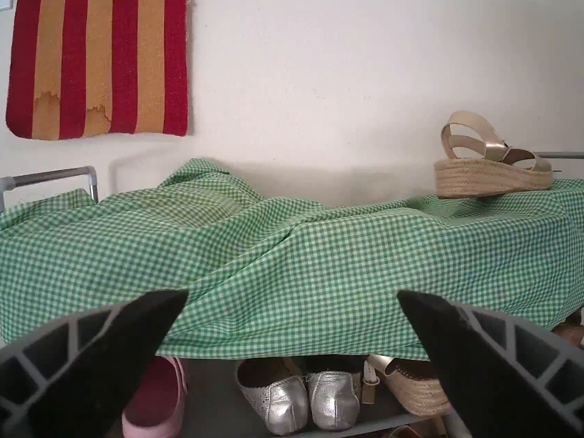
Operator: In the picture, is moving to the sandal located at (492,175) from the centre a move away from or towards the left edge?
Robot: Away from.
Operator: A hand reaching in from which edge of the photo is less likely to knock the sandal located at (492,175), left or right?
Robot: Left.
Operator: For the woven sole located at (458,177) to come late in a sideways sweep across the picture, which side should the sweep start on, left or right?
Robot: Left.
